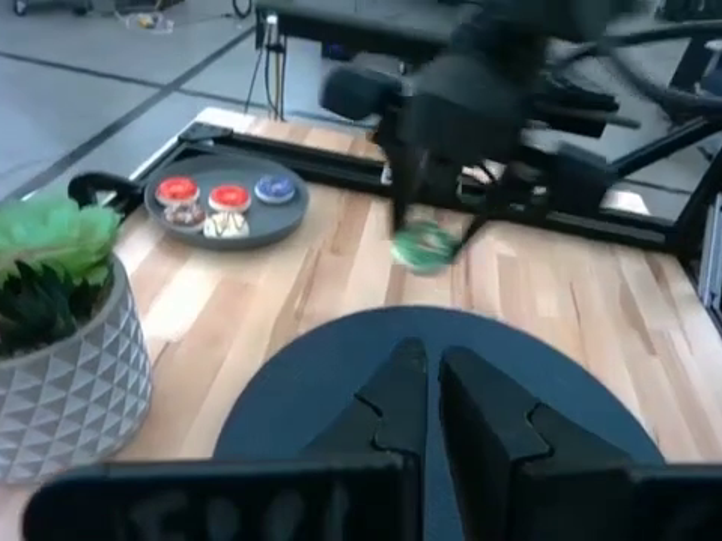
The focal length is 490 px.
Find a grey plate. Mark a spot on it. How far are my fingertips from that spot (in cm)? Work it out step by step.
Where the fingertips would meet: at (438, 360), depth ≈ 11.0 cm
Grey plate: at (274, 220), depth ≈ 60.4 cm
Ahead = object depth − fingertip depth = 60.4 − 11.0 = 49.4 cm
Right of the fingertips ≈ -15.7 cm
Down from the fingertips ≈ -8.8 cm
Total distance = √(ahead² + right² + down²) = √(49.4² + (-15.7)² + (-8.8)²) = 52.6 cm
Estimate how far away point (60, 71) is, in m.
2.864
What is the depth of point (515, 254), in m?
0.640
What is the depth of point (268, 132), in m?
0.783
